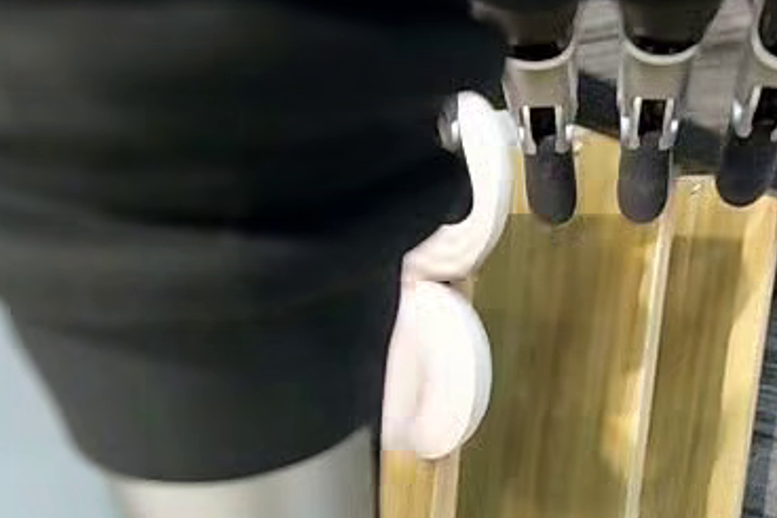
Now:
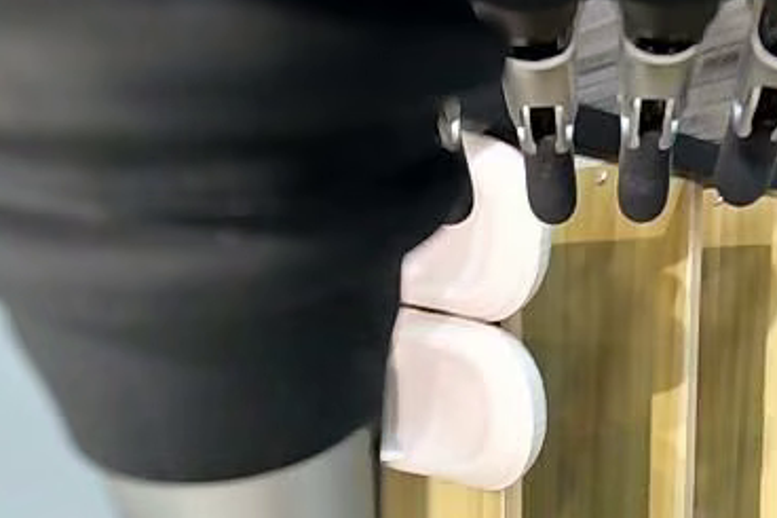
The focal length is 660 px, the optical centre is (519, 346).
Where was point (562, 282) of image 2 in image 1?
[526, 253]
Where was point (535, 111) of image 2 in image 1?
on the gripper
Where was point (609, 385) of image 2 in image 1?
[566, 365]
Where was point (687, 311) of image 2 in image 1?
[651, 295]
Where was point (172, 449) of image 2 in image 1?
on the gripper
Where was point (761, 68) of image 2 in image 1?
on the gripper
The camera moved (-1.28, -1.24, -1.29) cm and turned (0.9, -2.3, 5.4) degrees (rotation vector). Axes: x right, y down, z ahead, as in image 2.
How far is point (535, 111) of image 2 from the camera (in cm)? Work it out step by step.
Match in image 1: it moves with the camera, so can't triangulate
Estimated depth ≈ 14.9 cm
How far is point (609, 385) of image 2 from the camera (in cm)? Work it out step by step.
Match in image 1: (566, 365)
Lens distortion: small
Without the rotation = (566, 365) rotated by (-0.9, 2.3, -5.4) degrees = (595, 370)
Shift in y = 370 - 385 = -15 px
Pixels from centre = 370 - 346 = 24 px
Depth = (focal length · move down - pixels from centre · move ahead) / shift = (660 · (-1.24) - 24 · (-1.29)) / (-15) = (-818.4 - (-30.96)) / (-15) = -787.44 / (-15) = 52.5 cm
